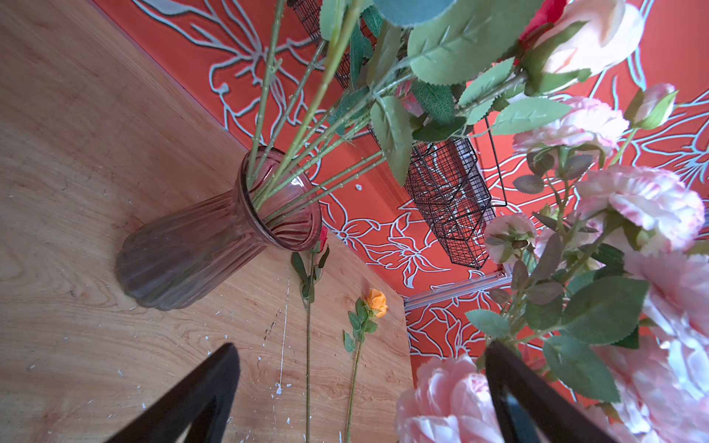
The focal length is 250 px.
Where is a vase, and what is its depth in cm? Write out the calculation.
Location: (190, 248)
Edge pixels: (116, 277), (312, 186)
Apparent span = sqrt((312 - 116)^2 + (277 - 186)^2) = 216 px
Actual span: about 22.4 cm
Distance = focal length * actual span / apparent span = 250 * 22.4 / 216 = 25.9 cm
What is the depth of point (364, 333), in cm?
64.3
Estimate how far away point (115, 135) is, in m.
0.319
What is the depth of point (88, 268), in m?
0.256
